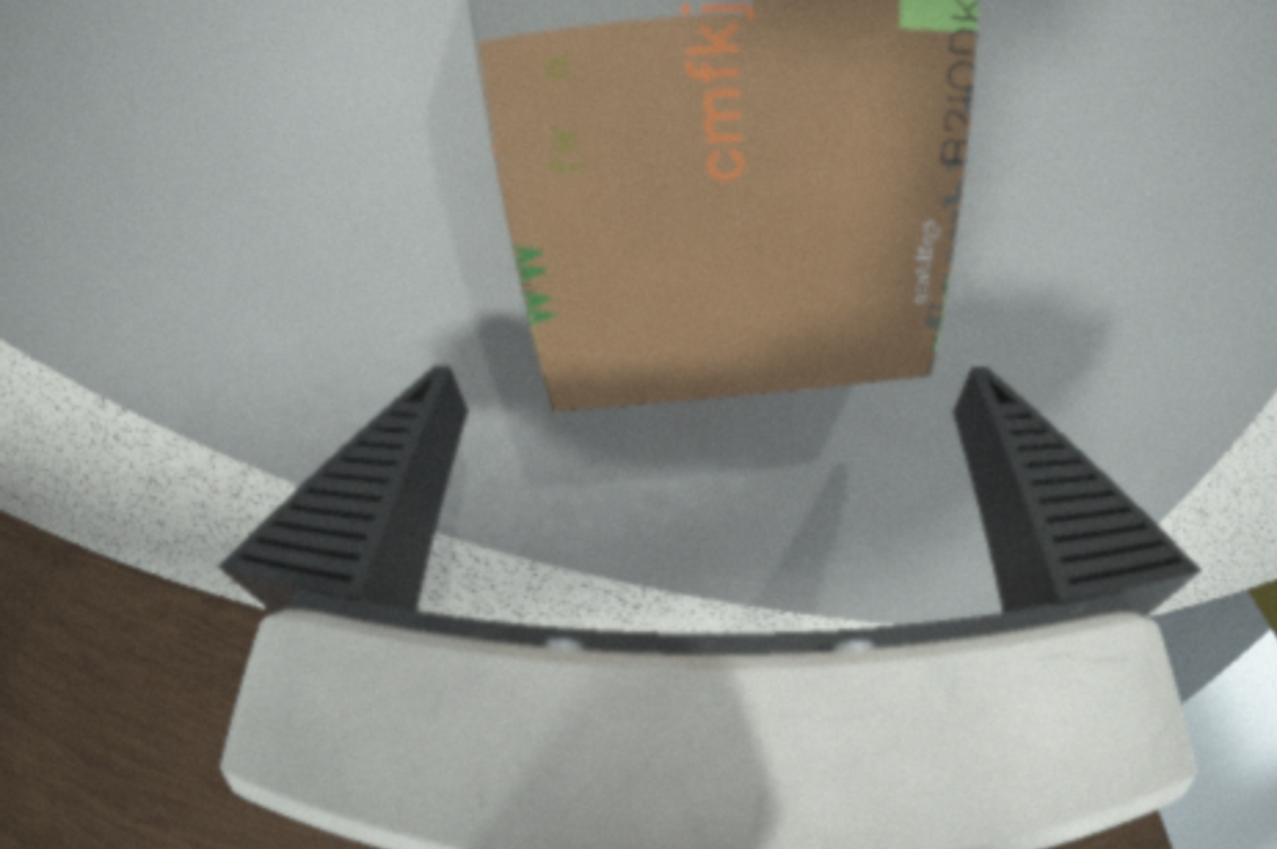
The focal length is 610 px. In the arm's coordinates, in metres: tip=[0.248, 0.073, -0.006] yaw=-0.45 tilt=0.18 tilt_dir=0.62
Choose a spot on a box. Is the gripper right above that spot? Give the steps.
Box: at (726, 108)
Where the gripper would land: (701, 325)
Gap right in the picture ≈ 0.002 m
Gap up in the picture ≈ 0.053 m
Picture right, in the arm's axes = (cos(yaw), sin(yaw)) = (cos(-0.45), sin(-0.45)) = (0.900, -0.435)
Picture up, in the arm's axes = (-sin(yaw), cos(yaw)) = (0.435, 0.900)
Move = gap right × picture right + gap up × picture up = 0.002 × (0.900, -0.435) + 0.053 × (0.435, 0.900) = (0.025, 0.047) m
Goal = tip + move = (0.248, 0.073) + (0.025, 0.047) = (0.273, 0.120) m
Length of the move = √(0.025² + 0.047²) = 0.053 m
Lined up (within 0.02 m)? 0.053 ≥ 0.02, so no
